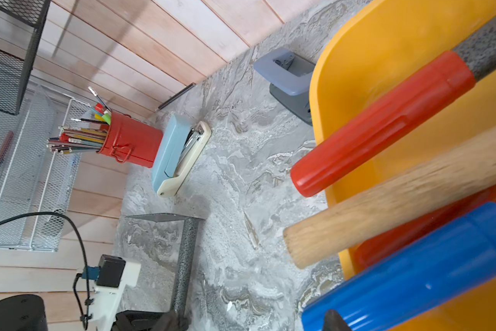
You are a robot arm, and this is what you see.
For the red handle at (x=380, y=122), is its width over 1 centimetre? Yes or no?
Yes.
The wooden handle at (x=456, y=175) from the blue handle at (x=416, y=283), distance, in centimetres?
approx 5 centimetres
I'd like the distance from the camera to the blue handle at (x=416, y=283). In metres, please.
Looks like 0.12 metres.
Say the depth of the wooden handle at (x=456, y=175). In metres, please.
Its depth is about 0.12 metres.
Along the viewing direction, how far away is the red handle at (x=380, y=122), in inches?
6 inches from the camera.
